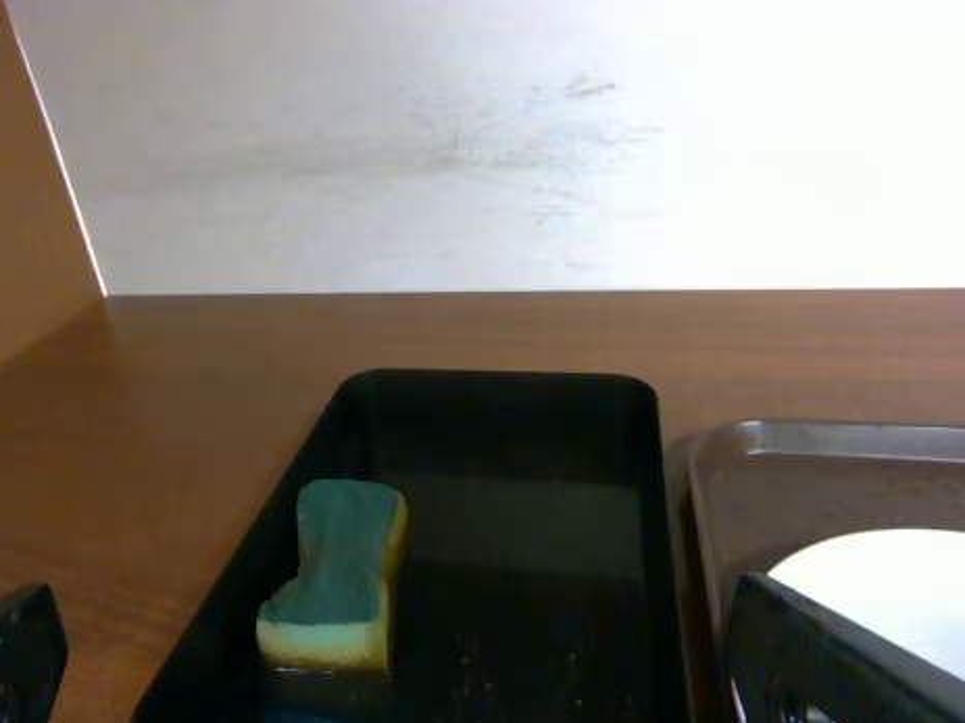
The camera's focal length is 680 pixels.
Camera view: the sponge left or right of the gripper?
A) right
B) left
Answer:
B) left
Estimate the straight-line distance from the gripper tips to the narrow black tray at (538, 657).
A) 74 cm
B) 22 cm
C) 40 cm
D) 12 cm
Answer:
B) 22 cm
Point the gripper at the sponge: going by the camera picture, up or down?
A) down
B) up
Answer:
A) down
If we only count the gripper's forward direction, how far is the sponge from the fingertips?
A) 28 cm
B) 13 cm
Answer:
B) 13 cm
